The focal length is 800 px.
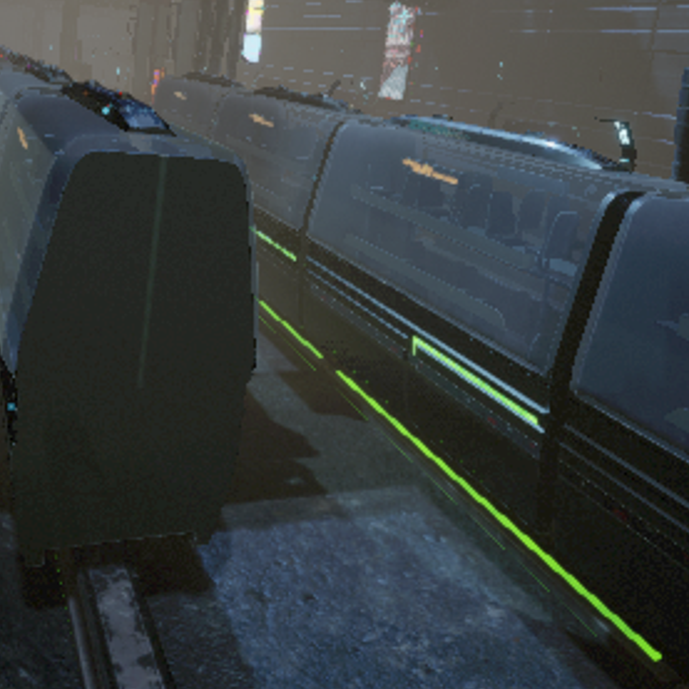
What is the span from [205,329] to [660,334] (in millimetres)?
6042

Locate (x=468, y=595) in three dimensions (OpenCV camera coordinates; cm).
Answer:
(168, 332, 1228)

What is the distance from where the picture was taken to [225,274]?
936cm

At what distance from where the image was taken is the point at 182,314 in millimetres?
9308

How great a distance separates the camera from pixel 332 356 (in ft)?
61.3

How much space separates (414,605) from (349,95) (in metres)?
40.6

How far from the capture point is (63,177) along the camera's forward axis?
10739mm

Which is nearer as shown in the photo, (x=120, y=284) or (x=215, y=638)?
(x=120, y=284)

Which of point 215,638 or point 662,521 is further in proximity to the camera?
point 215,638

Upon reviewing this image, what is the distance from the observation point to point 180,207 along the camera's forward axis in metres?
8.81

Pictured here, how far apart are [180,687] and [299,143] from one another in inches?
529

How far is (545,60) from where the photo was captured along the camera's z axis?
117ft

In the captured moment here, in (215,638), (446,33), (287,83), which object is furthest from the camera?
(287,83)

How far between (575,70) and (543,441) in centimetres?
2733

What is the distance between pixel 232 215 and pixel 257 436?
24.0 ft

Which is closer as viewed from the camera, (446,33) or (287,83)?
(446,33)

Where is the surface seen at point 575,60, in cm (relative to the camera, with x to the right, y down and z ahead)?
(1015, -1263, 3403)

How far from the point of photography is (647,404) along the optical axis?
11642mm

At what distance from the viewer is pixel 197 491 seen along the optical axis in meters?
10.3

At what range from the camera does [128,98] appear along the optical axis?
1018cm

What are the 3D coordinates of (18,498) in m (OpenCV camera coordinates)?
(-3.69, 1.64, 9.24)

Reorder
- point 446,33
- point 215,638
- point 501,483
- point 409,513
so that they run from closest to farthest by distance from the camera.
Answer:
point 215,638 → point 501,483 → point 409,513 → point 446,33

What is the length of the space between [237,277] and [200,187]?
1.21m
